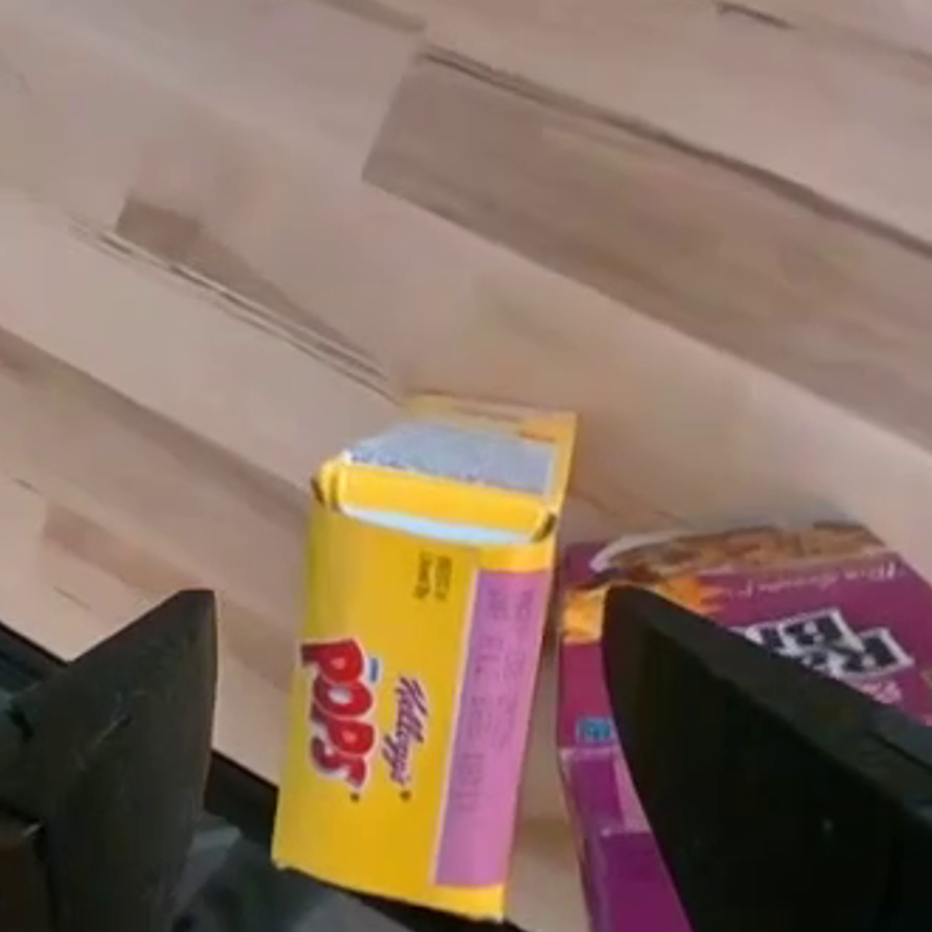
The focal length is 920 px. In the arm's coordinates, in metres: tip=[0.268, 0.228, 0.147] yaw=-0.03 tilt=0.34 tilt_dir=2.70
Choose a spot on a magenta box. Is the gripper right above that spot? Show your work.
Magenta box: pixel (916, 611)
Spot straight below the gripper: (467, 548)
Error right in the image ≈ 0.076 m
Error up in the image ≈ -0.021 m
Image right, in the arm's axes = (cos(yaw), sin(yaw)) = (cos(-0.03), sin(-0.03)) = (1.000, -0.030)
Image up, in the arm's axes = (-sin(yaw), cos(yaw)) = (0.030, 1.000)
Move = error right × image right + error up × image up = 0.076 × (1.000, -0.030) + (-0.021) × (0.030, 1.000) = (0.075, -0.023) m
Target = tip + move = (0.268, 0.228) + (0.075, -0.023) = (0.343, 0.205) m
Distance to move = √(0.075² + (-0.023)²) = 0.078 m
Lined up (within 0.02 m)? 0.078 ≥ 0.02, so no
